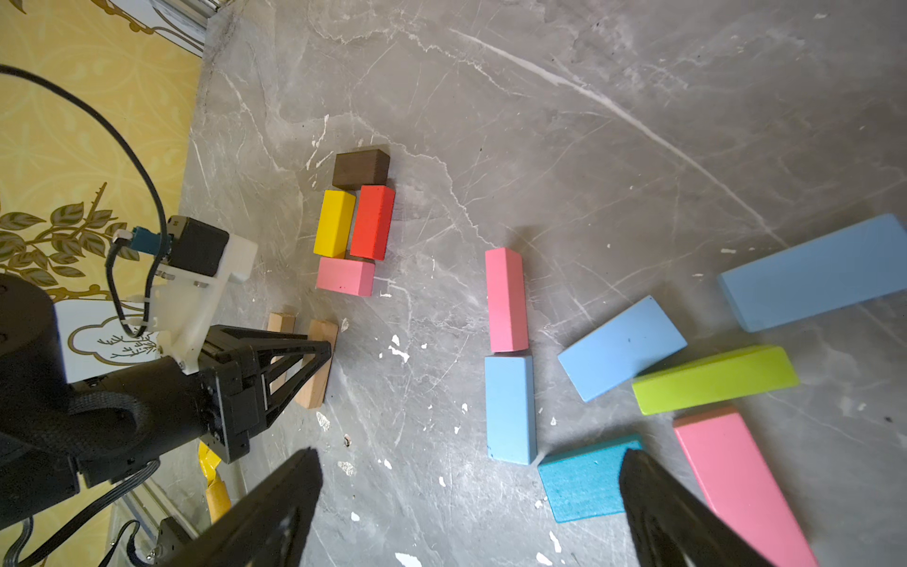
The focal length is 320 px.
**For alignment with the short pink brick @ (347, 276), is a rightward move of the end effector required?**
Nope.

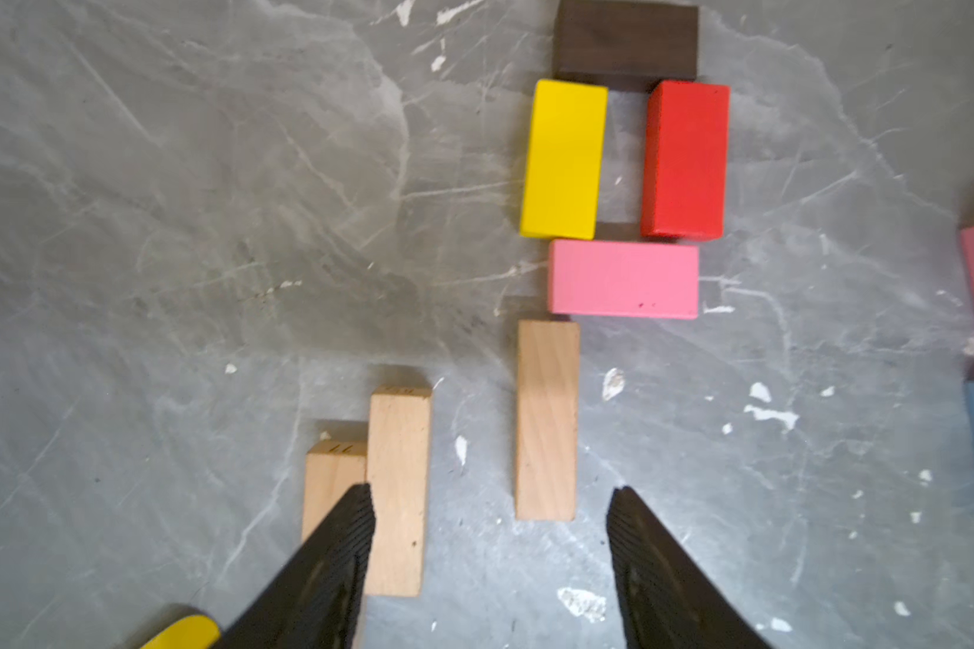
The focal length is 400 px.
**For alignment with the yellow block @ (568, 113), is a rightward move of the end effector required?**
Yep.

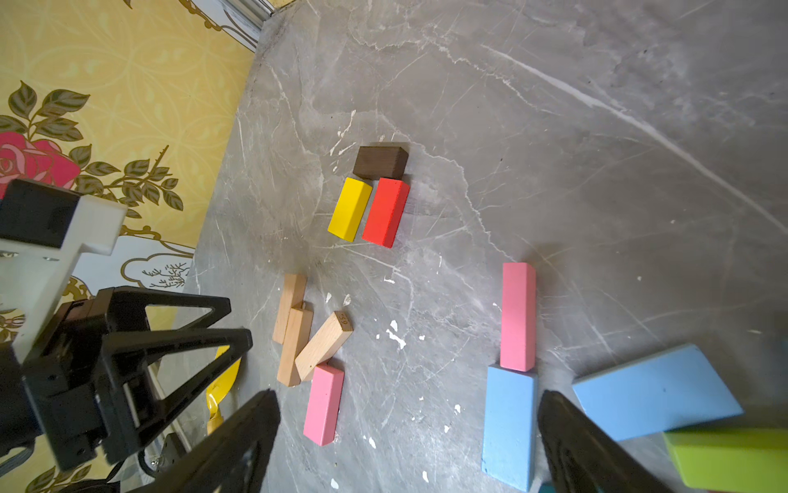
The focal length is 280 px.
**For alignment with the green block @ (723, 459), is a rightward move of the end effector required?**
Yep.

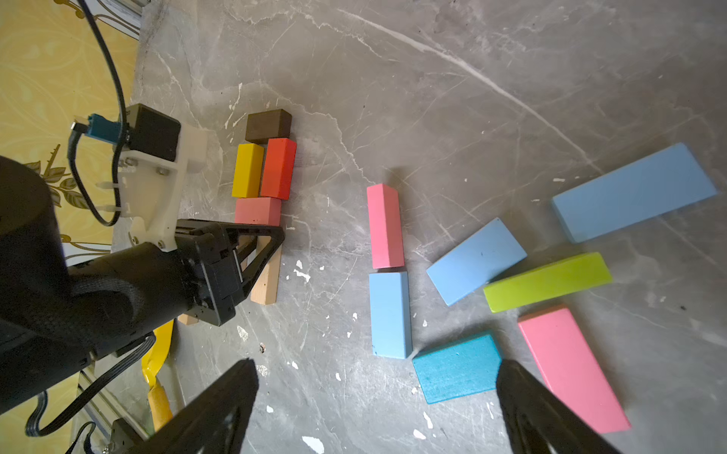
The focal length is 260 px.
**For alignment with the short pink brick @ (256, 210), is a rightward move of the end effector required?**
Nope.

